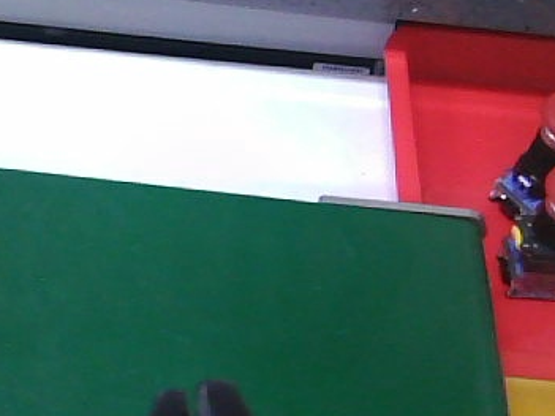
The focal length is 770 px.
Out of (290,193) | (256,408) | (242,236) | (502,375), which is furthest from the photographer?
(290,193)

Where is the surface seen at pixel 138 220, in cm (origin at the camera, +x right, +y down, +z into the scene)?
(-6.4, 0.6, 34.9)

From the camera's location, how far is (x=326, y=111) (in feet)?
1.653

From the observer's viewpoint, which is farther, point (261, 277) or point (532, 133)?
point (532, 133)

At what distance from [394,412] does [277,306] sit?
64 mm

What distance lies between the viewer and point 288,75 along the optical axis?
0.523 m

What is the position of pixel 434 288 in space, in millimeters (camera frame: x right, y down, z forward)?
(67, 35, 343)

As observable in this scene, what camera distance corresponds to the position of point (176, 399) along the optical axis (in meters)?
0.109

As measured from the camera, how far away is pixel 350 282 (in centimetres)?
34.1

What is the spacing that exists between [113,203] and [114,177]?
98 millimetres

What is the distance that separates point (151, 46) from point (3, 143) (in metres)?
0.128

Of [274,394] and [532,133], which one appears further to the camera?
[532,133]

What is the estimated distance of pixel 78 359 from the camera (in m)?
0.304

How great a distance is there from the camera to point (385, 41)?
51.7 centimetres

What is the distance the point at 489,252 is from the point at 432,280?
0.108 m

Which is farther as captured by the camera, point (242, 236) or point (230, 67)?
point (230, 67)

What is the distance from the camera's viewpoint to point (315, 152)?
18.90 inches

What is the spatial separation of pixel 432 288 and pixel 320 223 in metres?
0.057

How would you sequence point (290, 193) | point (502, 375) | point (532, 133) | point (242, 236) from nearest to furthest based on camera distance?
point (502, 375), point (242, 236), point (290, 193), point (532, 133)

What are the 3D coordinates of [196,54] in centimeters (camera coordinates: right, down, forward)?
(-5.5, -10.5, 53.0)

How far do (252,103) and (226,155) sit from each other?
5.0cm

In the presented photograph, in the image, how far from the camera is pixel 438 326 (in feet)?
1.087

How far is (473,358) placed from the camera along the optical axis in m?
0.323
